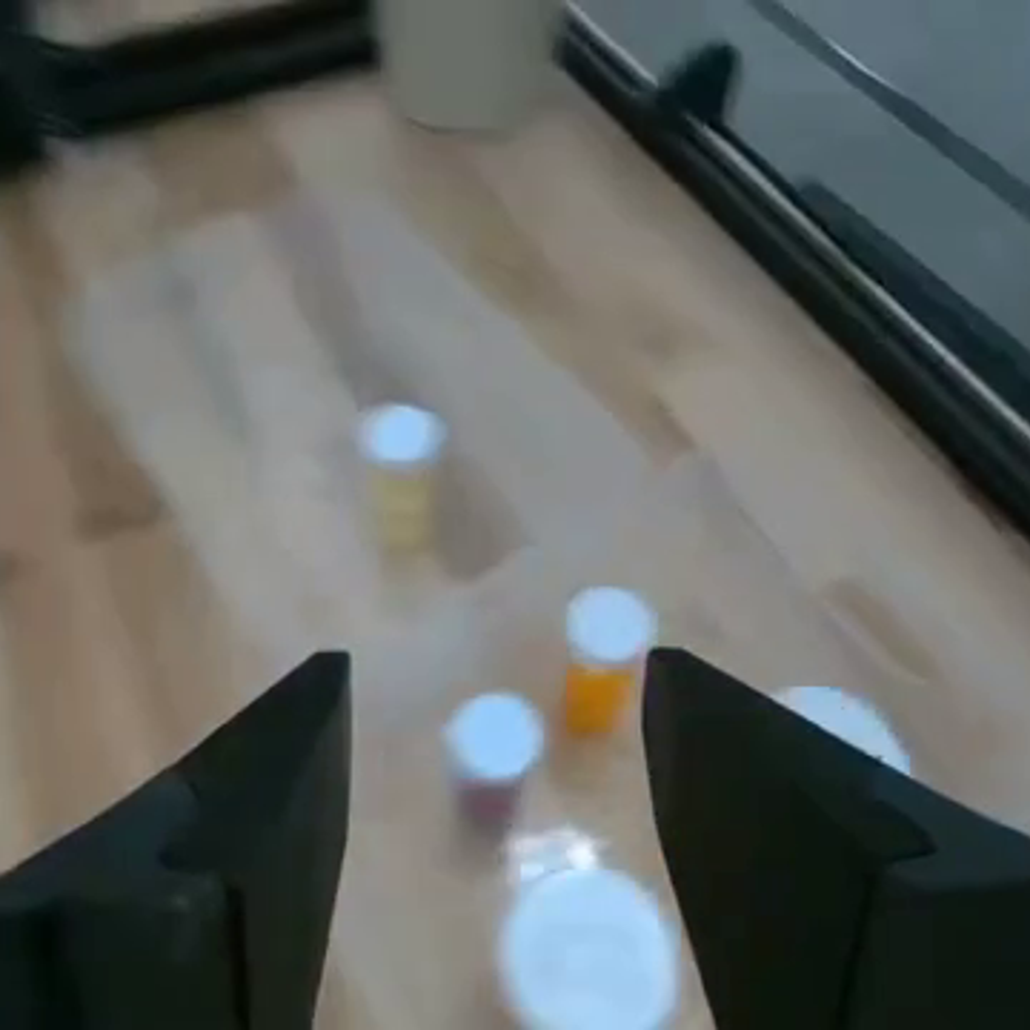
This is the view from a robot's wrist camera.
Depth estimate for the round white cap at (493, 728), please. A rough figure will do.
roughly 0.28 m
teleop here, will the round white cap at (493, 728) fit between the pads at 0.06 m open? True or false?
true
